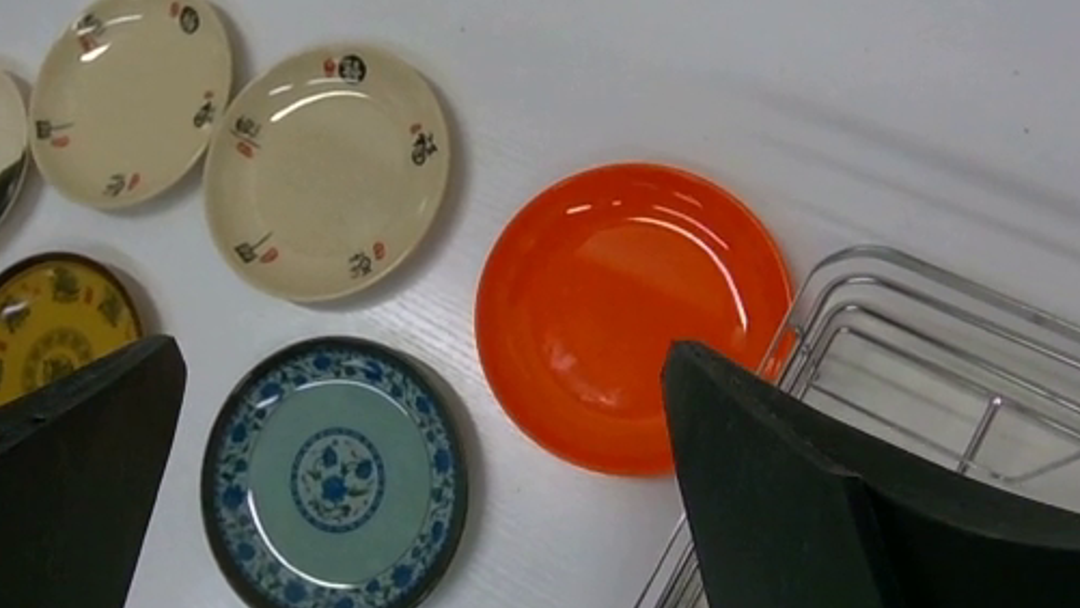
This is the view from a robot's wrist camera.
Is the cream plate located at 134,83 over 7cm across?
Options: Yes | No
Yes
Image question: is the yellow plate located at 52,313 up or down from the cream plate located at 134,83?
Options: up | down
down
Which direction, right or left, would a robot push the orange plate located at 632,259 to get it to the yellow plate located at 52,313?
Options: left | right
left
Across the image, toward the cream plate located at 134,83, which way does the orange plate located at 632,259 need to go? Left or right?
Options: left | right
left
